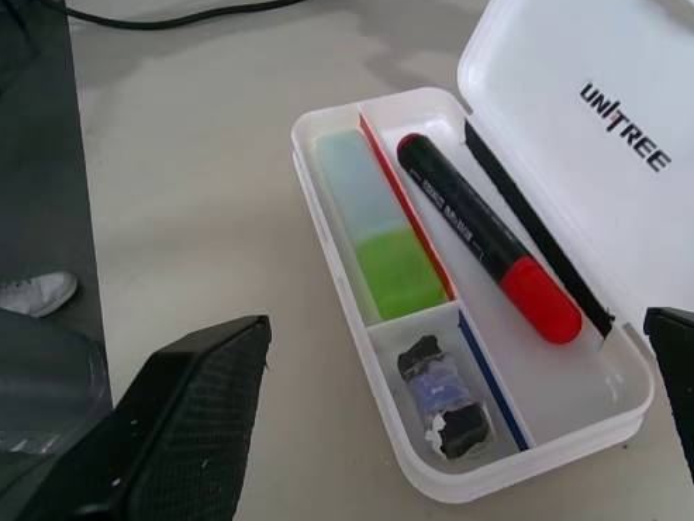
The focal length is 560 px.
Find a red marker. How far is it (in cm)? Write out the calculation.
Pixel: (506, 259)
Edges: (472, 252), (505, 224)
Span in the image = √((505 - 472)² + (252 - 224)²) = 43 px
True span ≈ 1.8 cm
Depth = focal length × true span / span in the image = 560 × 1.8 / 43 = 23.4 cm
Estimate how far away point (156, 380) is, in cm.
7.1
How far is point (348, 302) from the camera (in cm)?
21.1
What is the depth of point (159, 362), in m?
0.07
